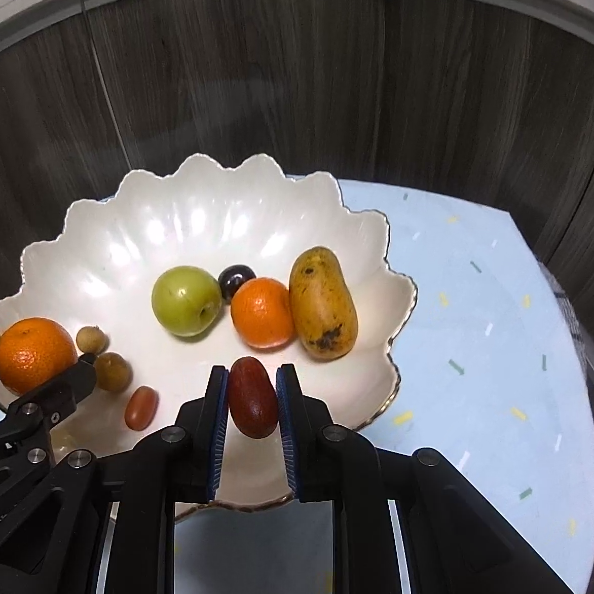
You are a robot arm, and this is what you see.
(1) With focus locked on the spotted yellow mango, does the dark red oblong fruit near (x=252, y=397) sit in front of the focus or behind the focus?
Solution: in front of the focus
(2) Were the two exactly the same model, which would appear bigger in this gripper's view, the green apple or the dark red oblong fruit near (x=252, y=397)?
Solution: the dark red oblong fruit
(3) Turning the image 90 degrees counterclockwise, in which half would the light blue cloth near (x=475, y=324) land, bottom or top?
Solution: top
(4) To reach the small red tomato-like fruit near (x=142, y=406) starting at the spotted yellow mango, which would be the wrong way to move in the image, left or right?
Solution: right
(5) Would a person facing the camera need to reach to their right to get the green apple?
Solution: yes
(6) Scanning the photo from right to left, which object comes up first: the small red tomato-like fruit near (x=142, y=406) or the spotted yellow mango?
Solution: the spotted yellow mango
